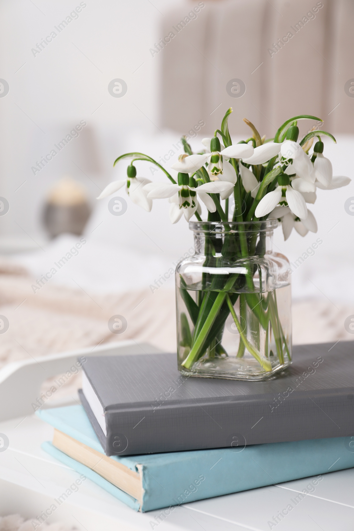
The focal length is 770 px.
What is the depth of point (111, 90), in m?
1.669
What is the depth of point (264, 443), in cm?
42.3
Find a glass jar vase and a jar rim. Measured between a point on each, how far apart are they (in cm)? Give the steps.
Glass jar vase: pixel (233, 304), depth ~ 44.5 cm
Jar rim: pixel (233, 226), depth ~ 44.4 cm
Gap in the image plane ~ 4.5 cm
Depth gap = 44.5 - 44.4 = 0.1 cm
Total distance = sqrt(gap in the image plane**2 + depth gap**2) = sqrt(4.5**2 + 0.1**2) = 4.5 cm
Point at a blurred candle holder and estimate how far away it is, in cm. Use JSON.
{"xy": [66, 208], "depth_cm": 171.4}
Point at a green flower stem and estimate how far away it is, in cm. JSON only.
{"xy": [207, 323], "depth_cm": 44.9}
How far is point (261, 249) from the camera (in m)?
0.457
